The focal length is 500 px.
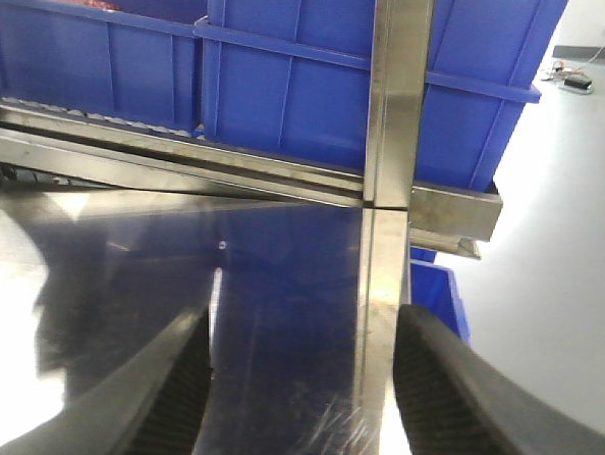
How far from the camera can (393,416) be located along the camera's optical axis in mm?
396

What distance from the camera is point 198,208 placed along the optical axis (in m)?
0.68

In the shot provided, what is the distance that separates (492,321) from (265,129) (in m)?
1.14

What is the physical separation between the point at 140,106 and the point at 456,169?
0.51m

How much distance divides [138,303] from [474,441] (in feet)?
1.57

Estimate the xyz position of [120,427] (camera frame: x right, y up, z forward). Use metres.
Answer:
(-0.025, -0.027, 0.070)

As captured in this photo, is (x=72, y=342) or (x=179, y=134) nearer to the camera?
(x=72, y=342)

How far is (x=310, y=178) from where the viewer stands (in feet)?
2.40

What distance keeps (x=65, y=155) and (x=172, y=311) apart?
1.183 feet

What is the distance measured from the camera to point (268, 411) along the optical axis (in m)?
0.40

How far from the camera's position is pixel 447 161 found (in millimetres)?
740

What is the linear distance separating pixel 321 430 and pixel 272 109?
1.597 feet

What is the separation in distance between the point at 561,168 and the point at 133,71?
2.45 metres

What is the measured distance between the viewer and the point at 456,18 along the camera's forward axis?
2.101ft

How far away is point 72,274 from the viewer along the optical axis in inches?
21.73

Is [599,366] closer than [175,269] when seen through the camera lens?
No

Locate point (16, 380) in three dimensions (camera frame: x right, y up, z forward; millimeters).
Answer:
(-238, -127, 428)

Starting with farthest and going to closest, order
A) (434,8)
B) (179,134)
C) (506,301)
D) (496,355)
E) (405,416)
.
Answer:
(506,301) > (496,355) > (179,134) > (434,8) > (405,416)

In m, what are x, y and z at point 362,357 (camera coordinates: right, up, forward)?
(0.053, -0.114, 0.448)

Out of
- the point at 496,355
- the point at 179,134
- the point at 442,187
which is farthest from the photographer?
the point at 496,355

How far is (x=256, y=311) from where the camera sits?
19.80 inches

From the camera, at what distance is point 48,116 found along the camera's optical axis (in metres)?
0.75

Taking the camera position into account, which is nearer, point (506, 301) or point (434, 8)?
point (434, 8)
